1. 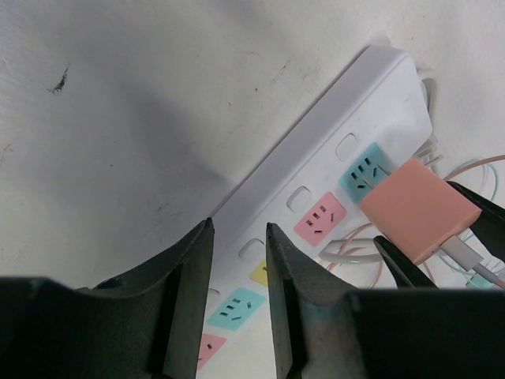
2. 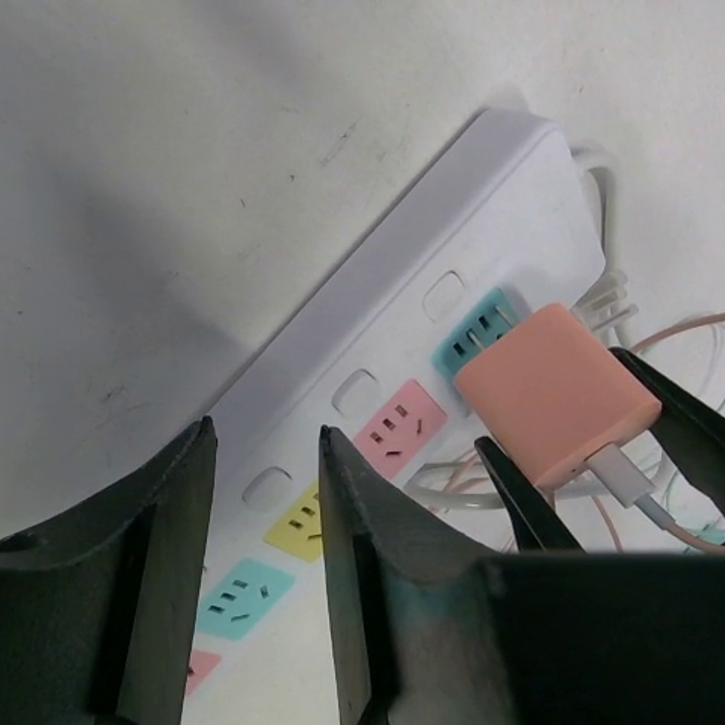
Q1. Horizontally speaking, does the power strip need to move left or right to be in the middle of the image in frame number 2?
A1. left

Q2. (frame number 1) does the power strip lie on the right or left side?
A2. right

